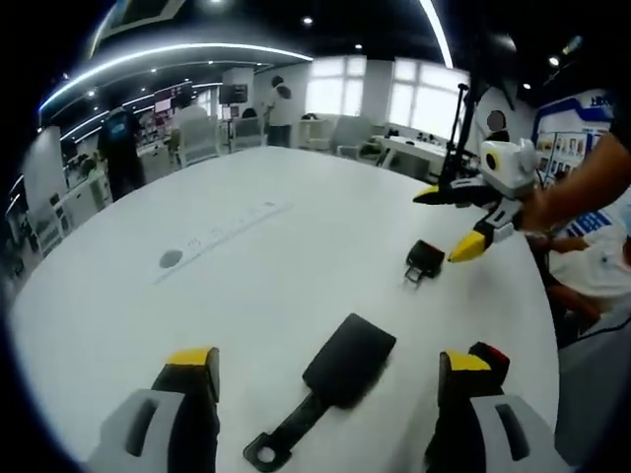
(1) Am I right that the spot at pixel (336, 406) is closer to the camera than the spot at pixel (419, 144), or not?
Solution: Yes.
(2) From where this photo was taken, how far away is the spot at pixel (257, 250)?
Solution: Depth: 0.289 m.
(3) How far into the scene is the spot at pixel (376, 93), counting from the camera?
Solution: 3.636 m or so.
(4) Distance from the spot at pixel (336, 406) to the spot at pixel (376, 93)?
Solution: They're about 5.311 m apart.
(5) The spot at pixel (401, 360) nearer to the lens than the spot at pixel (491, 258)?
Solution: Yes.
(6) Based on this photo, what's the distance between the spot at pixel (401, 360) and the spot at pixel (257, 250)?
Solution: roughly 0.232 m
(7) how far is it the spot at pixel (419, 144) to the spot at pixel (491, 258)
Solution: Around 2.410 m, point to point.
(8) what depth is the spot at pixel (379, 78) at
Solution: Approximately 3.390 m.
